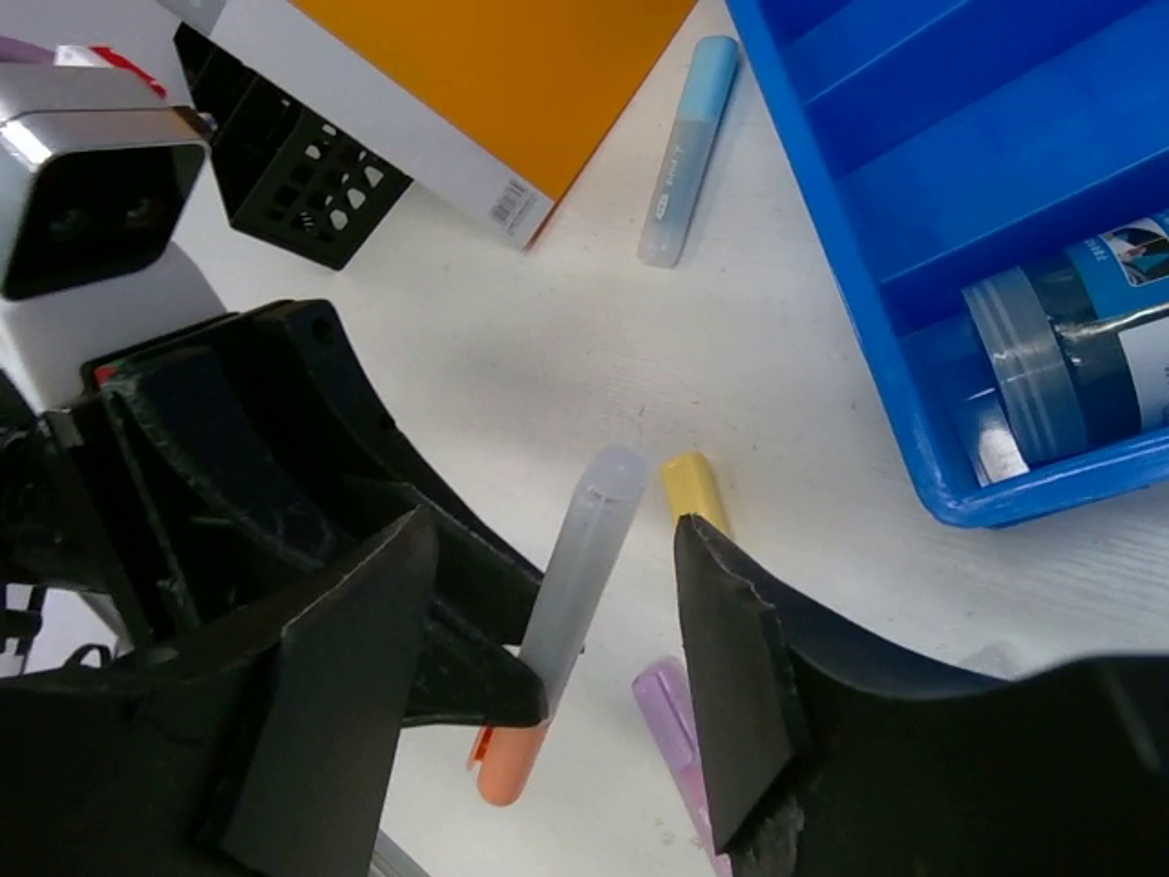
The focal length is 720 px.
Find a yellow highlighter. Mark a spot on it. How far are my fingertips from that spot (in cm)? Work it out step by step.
Where the fingertips would meet: pixel (554, 529), depth: about 14.9 cm
Yellow highlighter: pixel (691, 492), depth: about 32.8 cm
Forward = object depth - fingertip depth = 32.8 - 14.9 = 17.9 cm
Right of the fingertips: about 5.5 cm
Down from the fingertips: about 0.3 cm
Straight-line distance = sqrt(forward^2 + right^2 + down^2) = sqrt(17.9^2 + 5.5^2 + 0.3^2) = 18.7 cm
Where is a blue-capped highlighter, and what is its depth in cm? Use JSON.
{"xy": [716, 55], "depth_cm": 35.9}
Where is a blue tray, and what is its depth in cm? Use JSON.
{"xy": [968, 137], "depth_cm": 29.4}
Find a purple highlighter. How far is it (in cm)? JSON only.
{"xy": [660, 689], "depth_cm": 32.4}
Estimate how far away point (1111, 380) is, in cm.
20.4
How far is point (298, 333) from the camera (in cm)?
18.8
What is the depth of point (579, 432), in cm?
39.4
